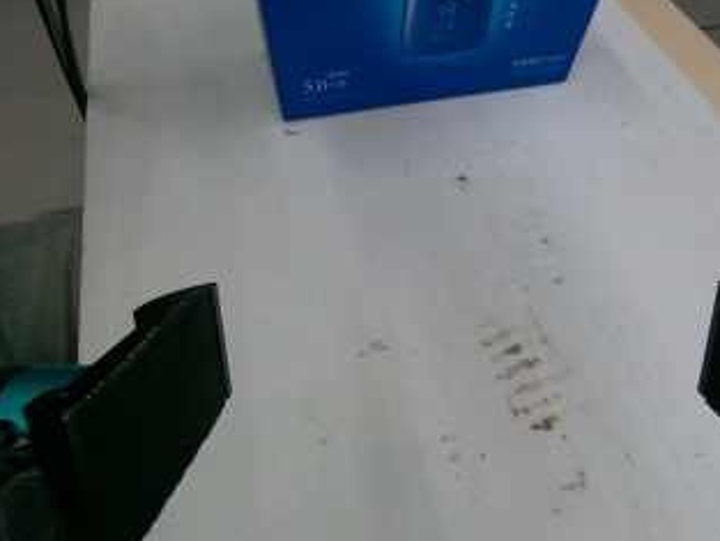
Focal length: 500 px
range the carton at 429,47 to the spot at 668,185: 20.6 centimeters.
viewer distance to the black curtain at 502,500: Black curtain not found.
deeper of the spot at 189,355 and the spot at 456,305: The spot at 456,305.
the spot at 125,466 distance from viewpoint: 7.0 centimeters.
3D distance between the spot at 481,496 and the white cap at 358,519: No white cap in this image.
